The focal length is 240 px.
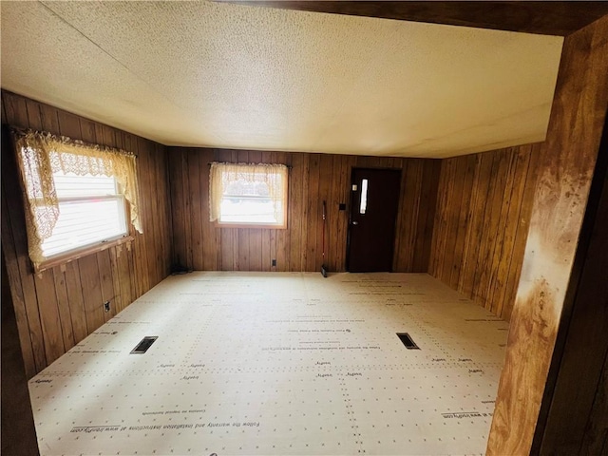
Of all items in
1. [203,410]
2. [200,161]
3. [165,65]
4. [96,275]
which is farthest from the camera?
[200,161]

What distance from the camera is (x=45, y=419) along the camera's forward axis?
1.54 m

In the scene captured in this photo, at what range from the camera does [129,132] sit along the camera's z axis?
287 centimetres

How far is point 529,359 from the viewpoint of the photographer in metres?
0.74

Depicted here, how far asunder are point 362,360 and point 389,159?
3.23m

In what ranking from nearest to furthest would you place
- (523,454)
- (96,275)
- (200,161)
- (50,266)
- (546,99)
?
(523,454) < (546,99) < (50,266) < (96,275) < (200,161)

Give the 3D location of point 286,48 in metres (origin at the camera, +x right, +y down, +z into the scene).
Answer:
(-0.07, -0.73, 0.99)

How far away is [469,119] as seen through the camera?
5.99 ft

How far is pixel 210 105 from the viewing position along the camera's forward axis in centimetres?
173

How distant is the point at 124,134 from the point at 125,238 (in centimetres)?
121

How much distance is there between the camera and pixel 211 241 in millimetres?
4148

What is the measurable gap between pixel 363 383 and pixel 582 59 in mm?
2091

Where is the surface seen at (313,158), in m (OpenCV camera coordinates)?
(0.15, -1.16, 4.05)

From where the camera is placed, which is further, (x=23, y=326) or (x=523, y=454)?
(x=23, y=326)

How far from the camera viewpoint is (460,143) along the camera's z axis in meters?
2.79

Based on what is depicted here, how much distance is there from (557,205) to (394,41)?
2.55ft

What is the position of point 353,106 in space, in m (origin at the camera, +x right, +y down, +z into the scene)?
(0.34, -0.81, 1.64)

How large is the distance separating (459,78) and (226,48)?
1085 millimetres

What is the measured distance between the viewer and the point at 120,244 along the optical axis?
275cm

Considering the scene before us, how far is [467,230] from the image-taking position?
3.55 meters

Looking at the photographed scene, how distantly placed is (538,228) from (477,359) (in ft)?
6.86

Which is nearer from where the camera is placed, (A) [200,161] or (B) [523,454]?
(B) [523,454]

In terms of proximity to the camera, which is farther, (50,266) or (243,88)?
(50,266)
